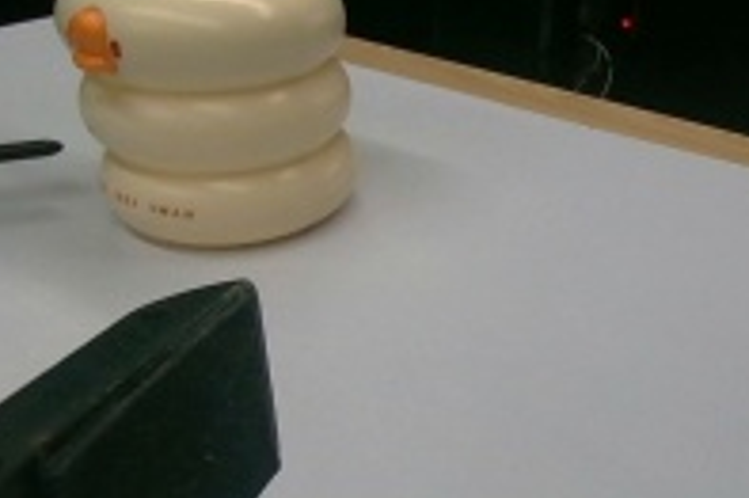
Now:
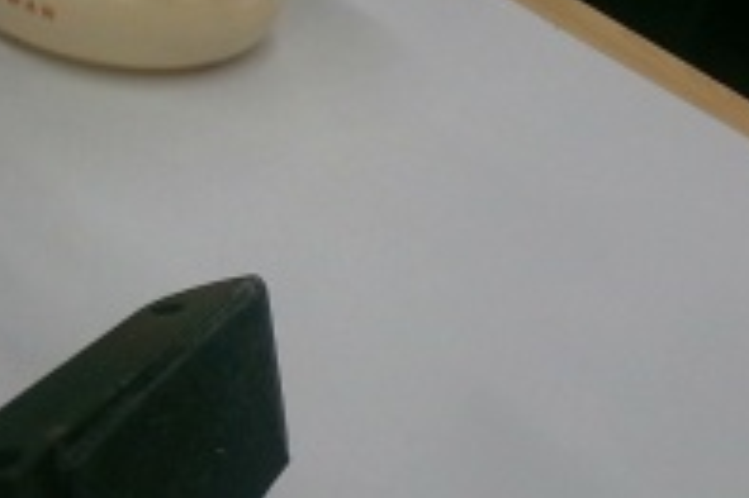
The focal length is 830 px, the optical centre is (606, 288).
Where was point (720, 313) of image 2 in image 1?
out of view
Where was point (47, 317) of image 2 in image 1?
hidden
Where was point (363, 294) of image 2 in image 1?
[459, 370]
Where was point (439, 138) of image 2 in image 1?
[504, 239]
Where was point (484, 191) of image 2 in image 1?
[549, 272]
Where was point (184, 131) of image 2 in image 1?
[301, 280]
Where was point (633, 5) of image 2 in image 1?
[686, 99]
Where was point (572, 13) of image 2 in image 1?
[608, 114]
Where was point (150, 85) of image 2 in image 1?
[270, 253]
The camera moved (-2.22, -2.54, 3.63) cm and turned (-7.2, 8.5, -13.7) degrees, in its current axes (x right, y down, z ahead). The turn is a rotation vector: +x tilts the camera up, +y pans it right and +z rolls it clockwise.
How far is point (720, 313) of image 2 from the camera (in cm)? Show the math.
Match in image 1: out of view, so can't triangulate
Depth ≈ 28.2 cm
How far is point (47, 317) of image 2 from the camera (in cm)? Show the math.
Match in image 1: hidden, so can't triangulate
Depth ≈ 18.9 cm
